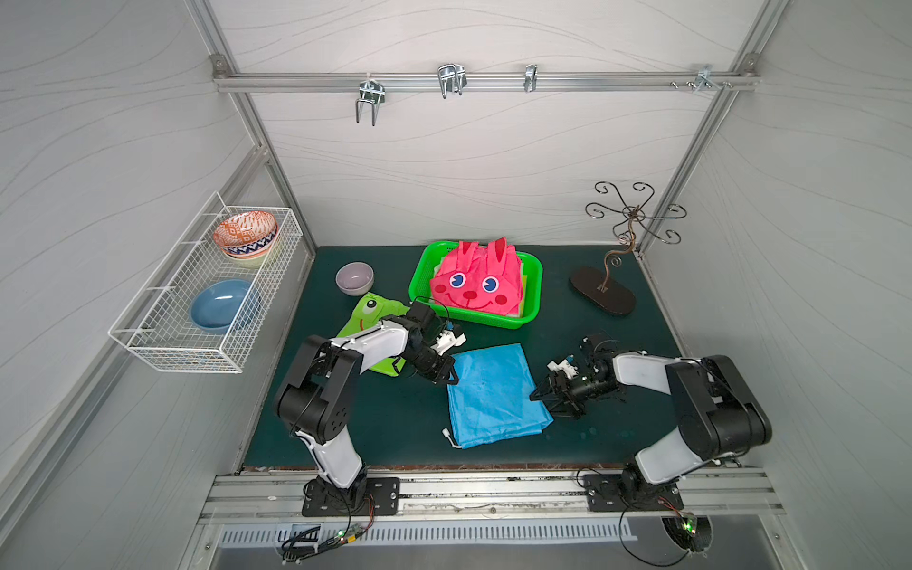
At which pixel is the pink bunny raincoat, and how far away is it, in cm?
(488, 278), 103.6 cm
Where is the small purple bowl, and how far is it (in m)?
(354, 279), 1.108 m
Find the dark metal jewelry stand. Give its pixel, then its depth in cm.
(592, 288), 110.6 cm
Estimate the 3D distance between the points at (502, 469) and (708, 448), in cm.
46.1
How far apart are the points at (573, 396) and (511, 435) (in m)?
0.174
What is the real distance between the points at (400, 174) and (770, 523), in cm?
122.5
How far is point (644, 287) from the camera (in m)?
1.142
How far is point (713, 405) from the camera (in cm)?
47.4
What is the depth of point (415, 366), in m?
0.804
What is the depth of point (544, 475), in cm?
79.1
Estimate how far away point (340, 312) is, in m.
1.054
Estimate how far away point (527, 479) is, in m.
0.787
